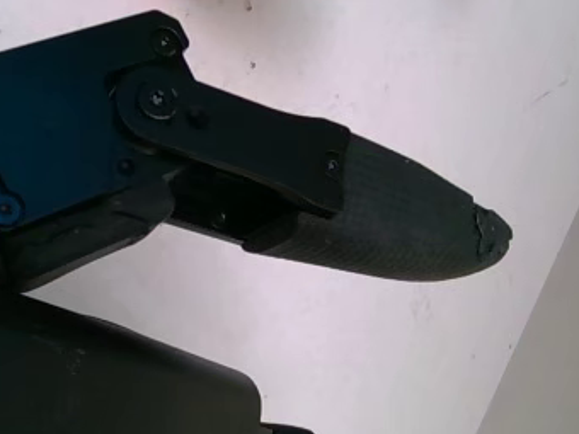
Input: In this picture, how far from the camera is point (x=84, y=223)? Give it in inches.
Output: About 3.3 inches from the camera.
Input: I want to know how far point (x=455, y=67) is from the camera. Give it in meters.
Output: It's roughly 0.467 meters from the lens.
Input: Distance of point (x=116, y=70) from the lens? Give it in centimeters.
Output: I'd say 8.8 centimeters.
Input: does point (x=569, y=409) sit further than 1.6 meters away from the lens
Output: No.
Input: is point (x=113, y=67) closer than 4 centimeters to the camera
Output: No.
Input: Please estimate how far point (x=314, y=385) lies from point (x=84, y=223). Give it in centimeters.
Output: My estimate is 34.1 centimeters.
